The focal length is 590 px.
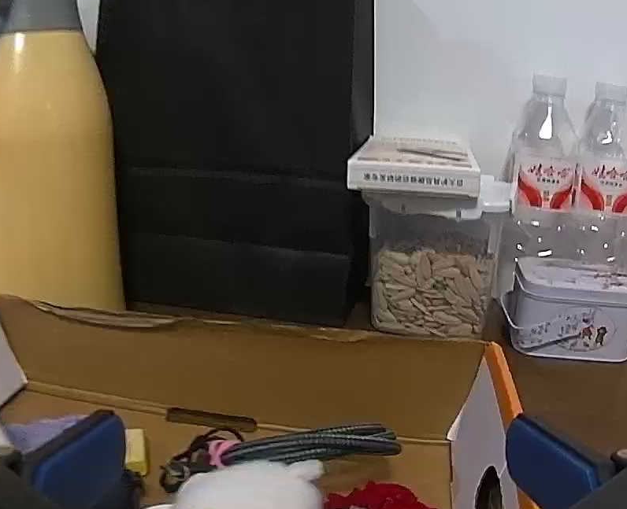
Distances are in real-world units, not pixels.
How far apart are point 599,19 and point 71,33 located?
0.472 m

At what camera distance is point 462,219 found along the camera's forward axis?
426 mm

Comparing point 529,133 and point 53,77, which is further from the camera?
point 529,133

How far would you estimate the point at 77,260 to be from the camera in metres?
0.428

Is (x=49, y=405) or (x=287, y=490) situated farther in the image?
(x=49, y=405)

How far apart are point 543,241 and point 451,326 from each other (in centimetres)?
12.7

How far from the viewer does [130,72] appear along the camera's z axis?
50.3 cm

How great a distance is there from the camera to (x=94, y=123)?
0.422m

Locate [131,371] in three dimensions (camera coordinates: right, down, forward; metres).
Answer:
(-0.115, 0.073, 0.353)

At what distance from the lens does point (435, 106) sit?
55.0 cm

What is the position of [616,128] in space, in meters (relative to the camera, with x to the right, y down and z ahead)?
(0.283, -0.121, 0.489)

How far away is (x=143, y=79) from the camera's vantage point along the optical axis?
50.2 cm

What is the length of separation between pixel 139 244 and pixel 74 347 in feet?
0.631

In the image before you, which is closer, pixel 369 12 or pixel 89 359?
pixel 89 359

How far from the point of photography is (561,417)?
0.360 m

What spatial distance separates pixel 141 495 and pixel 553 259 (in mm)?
393

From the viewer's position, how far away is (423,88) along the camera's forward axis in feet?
1.796

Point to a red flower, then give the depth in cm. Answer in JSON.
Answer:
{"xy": [396, 506], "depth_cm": 23.1}
